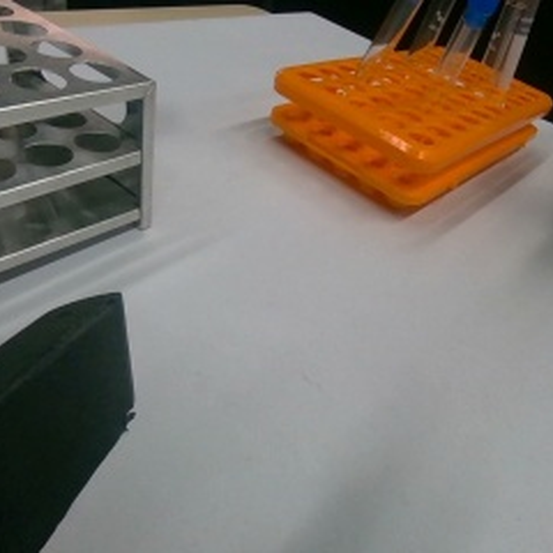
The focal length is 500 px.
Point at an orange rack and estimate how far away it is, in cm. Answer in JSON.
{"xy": [399, 130], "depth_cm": 29.7}
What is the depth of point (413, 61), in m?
0.423
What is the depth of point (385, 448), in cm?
18.8
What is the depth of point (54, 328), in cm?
7.6
